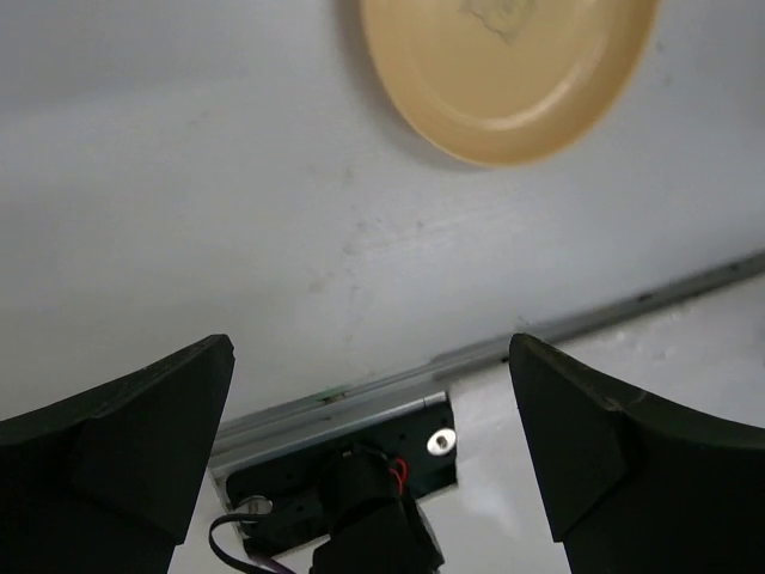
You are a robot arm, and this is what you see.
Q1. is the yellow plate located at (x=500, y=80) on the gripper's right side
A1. yes

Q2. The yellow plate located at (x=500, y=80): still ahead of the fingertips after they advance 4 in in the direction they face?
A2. yes

